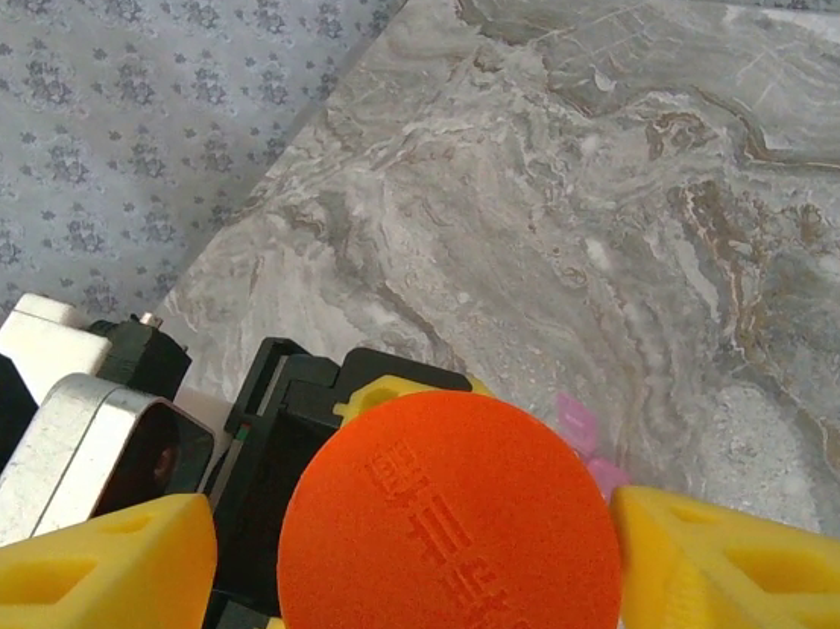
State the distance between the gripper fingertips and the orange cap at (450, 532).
Approx. 12 millimetres
